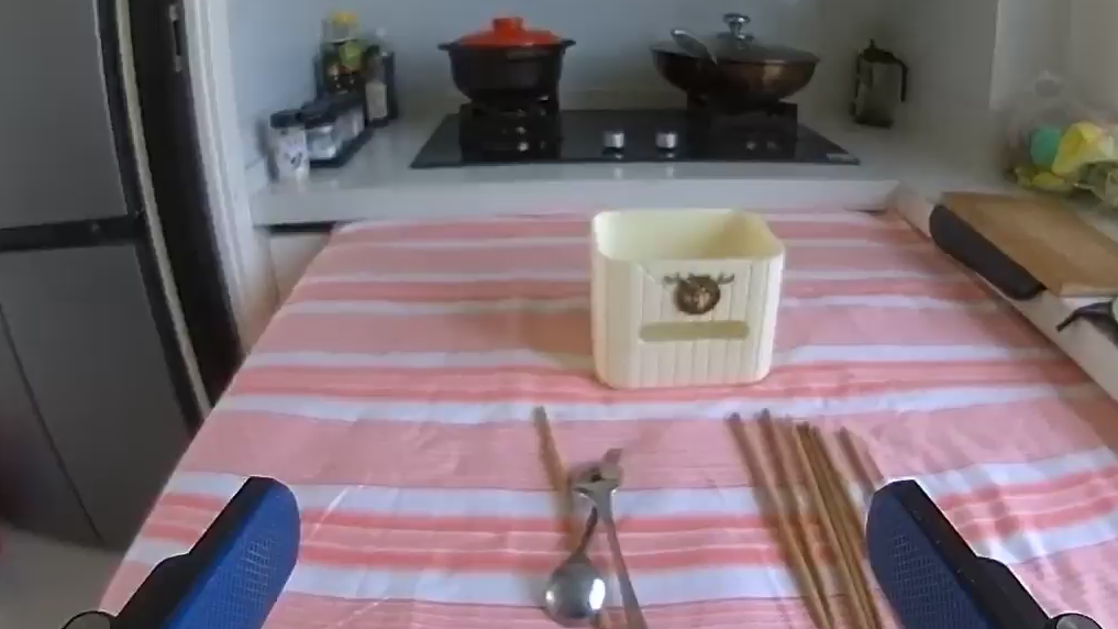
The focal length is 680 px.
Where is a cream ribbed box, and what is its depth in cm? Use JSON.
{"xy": [685, 285], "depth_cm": 56.1}
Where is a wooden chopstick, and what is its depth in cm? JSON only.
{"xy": [740, 434], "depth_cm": 54.0}
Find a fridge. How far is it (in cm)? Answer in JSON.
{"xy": [8, 170], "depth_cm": 85.9}
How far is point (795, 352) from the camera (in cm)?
65.5
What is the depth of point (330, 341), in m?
0.675
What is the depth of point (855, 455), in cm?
51.0
